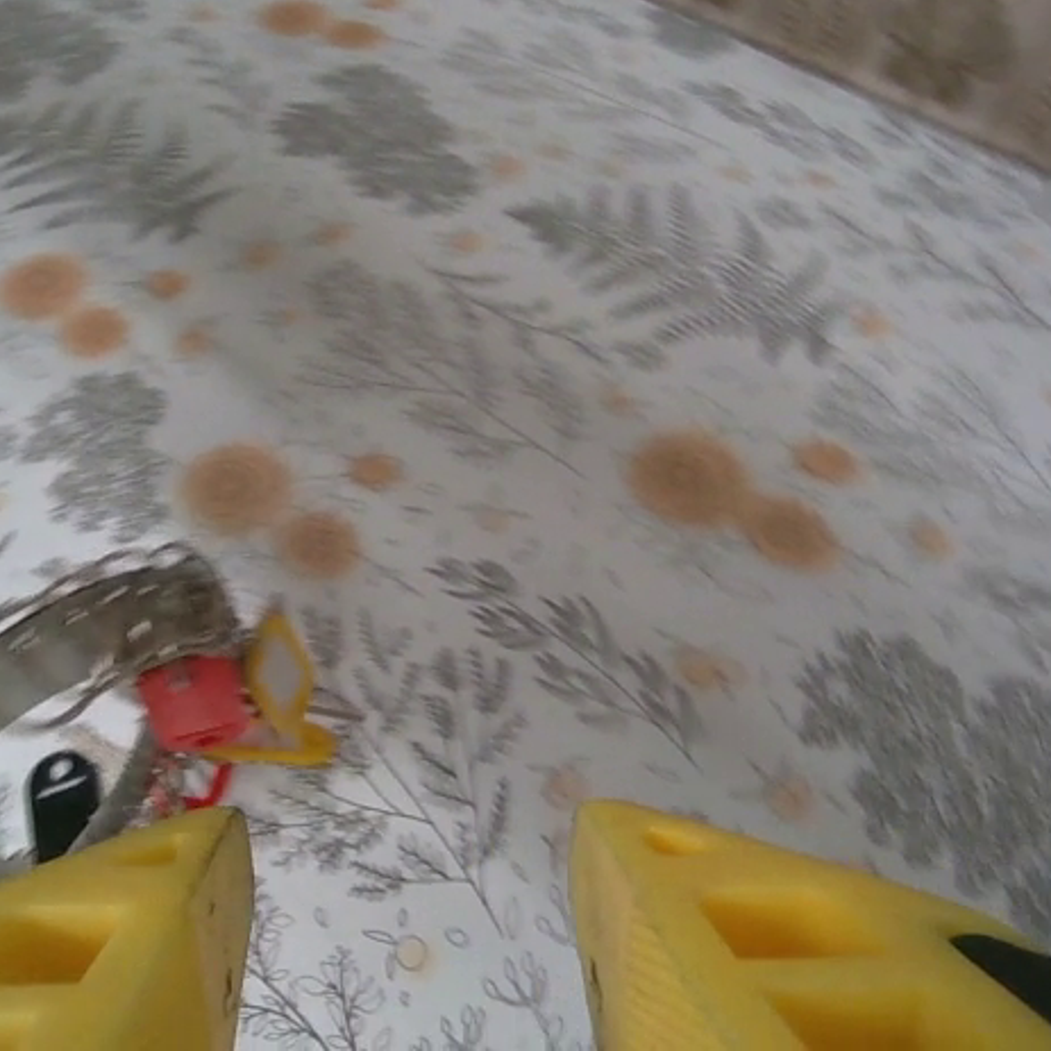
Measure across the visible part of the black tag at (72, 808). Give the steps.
Real span ≈ 2.1 cm
Endpoints: (30, 808), (96, 808)
Span in pixels = 96 - 30 = 66 px
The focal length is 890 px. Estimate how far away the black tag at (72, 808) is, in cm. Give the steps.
Depth = focal length * real span / span in pixels = 890 * 2.1 / 66 = 28.3 cm
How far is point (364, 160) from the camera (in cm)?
44.3
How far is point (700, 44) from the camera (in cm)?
49.6
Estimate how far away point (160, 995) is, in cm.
6.2
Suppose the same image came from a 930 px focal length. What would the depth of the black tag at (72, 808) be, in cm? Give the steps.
Depth = focal length * real span / span in pixels = 930 * 2.1 / 66 = 29.6 cm
